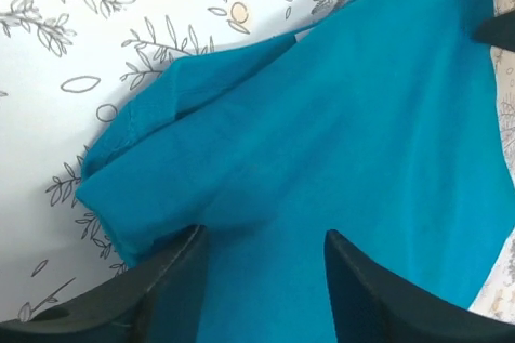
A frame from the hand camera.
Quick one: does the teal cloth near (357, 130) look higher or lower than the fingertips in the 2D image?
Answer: higher
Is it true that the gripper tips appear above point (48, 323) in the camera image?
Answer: yes
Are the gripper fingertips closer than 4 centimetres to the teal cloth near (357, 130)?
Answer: no
